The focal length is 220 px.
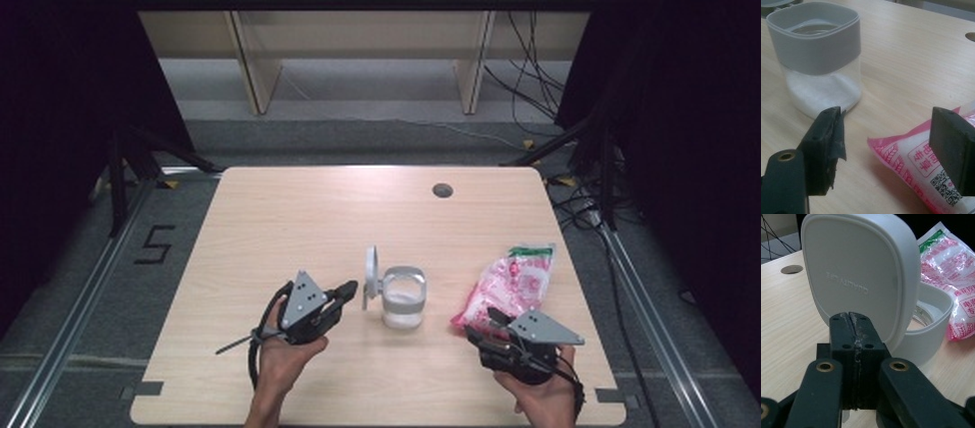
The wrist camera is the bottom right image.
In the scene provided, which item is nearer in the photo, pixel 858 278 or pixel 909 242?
pixel 909 242

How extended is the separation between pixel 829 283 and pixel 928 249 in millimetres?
321

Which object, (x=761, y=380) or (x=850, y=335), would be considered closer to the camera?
(x=850, y=335)

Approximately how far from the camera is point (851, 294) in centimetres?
10.7

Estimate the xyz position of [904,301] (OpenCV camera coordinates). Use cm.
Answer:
(1.6, -0.9, 10.4)

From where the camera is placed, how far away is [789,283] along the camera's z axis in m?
0.412

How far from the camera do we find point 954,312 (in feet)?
0.968

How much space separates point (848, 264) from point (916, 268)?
1.38 inches

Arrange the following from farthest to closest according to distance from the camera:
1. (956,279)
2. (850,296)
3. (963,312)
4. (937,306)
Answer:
(956,279)
(963,312)
(937,306)
(850,296)

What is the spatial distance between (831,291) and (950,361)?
0.197 m

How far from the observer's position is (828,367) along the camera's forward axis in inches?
2.86

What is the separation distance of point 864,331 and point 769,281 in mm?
387

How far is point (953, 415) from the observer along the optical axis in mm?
56

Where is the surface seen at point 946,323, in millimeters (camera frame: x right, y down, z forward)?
(57, 2, 175)

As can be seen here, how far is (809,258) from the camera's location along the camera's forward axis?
0.434 ft

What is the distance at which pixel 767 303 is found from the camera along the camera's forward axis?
355 mm

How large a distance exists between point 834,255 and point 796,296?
28.1cm

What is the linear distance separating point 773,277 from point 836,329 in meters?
0.395

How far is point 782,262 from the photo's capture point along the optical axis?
49.4 cm

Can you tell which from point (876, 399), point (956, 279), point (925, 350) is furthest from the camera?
point (956, 279)

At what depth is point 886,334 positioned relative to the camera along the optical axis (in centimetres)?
10.0

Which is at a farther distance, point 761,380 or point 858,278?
point 761,380

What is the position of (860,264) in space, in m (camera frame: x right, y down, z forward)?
(-0.004, -0.028, 0.109)
